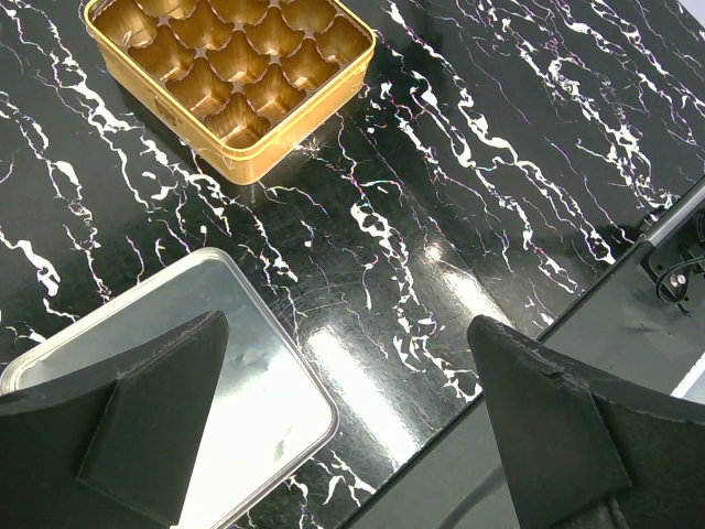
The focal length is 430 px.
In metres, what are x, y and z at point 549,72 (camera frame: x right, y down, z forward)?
(0.228, -0.229, 0.497)

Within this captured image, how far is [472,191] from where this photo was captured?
0.431 meters

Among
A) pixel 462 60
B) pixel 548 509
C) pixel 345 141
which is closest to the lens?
pixel 548 509

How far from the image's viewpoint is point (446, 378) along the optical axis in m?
0.374

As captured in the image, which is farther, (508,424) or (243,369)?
(243,369)

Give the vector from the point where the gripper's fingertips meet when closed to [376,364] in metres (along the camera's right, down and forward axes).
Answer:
(0.021, 0.062, 0.216)

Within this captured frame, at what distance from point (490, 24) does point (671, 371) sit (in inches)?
16.67

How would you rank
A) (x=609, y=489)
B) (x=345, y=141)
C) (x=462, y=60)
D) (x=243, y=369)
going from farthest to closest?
(x=462, y=60), (x=345, y=141), (x=243, y=369), (x=609, y=489)

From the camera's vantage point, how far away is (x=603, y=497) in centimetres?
7.4

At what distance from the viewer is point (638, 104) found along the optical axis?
0.512m

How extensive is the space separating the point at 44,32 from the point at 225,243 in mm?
258

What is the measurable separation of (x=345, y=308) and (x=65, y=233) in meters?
0.236

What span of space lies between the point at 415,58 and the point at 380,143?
117 millimetres

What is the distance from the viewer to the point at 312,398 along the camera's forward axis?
0.346 metres

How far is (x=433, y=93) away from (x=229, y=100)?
0.714 feet

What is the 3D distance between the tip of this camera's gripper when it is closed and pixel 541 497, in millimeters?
76

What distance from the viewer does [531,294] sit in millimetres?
413

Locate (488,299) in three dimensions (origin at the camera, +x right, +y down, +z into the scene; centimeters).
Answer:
(12.6, 2.9, 40.2)

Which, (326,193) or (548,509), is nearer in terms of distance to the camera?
(548,509)

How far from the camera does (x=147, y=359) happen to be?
0.312 ft

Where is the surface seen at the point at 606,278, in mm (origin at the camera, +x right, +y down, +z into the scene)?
(258, 10, 435)

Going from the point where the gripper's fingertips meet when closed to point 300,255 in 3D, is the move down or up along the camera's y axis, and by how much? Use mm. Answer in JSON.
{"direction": "up", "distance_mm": 31}

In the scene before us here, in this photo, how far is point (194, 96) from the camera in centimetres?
37.6

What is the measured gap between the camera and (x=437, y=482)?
345 millimetres

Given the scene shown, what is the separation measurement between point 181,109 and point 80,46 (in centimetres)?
15.2

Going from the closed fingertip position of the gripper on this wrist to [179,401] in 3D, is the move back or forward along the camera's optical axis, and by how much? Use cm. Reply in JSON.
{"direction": "back", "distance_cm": 4.1}

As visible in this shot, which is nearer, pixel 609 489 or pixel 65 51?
pixel 609 489
